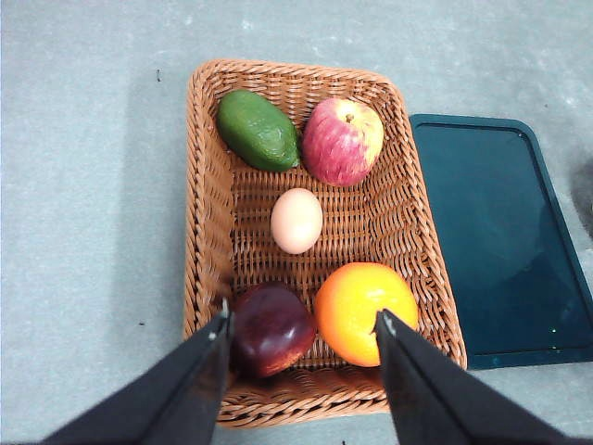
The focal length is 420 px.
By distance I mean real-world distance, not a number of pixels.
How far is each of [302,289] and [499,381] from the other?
0.632 feet

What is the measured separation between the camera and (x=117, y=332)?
32.8 cm

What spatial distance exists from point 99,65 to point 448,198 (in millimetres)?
381

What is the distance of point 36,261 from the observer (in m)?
0.34

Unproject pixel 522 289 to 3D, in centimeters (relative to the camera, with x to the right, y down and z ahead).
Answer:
(20.7, 6.6, 41.1)

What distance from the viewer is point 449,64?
1.745 feet

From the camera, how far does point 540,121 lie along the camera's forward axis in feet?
1.71

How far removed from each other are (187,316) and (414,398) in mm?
217

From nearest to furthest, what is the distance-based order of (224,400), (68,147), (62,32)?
(224,400) → (68,147) → (62,32)

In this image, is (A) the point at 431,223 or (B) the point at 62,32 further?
(B) the point at 62,32

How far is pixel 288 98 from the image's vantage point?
40.8cm

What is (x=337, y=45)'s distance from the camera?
0.51 metres

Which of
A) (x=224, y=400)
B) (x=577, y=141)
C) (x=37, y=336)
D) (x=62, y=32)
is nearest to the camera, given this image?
(x=224, y=400)

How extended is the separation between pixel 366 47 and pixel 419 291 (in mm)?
320

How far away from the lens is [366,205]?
1.340 feet

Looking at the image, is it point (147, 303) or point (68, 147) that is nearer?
point (147, 303)

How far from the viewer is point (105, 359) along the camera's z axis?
318mm

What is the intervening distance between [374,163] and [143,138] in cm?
22.0

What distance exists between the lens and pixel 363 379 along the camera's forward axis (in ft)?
1.01

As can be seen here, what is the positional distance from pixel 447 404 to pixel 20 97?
0.46m

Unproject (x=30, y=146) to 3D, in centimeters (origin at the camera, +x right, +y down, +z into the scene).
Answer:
(-24.7, -6.7, 37.6)

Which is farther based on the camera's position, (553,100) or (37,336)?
(553,100)

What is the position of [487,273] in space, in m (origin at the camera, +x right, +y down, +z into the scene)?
(0.174, 0.051, 0.411)
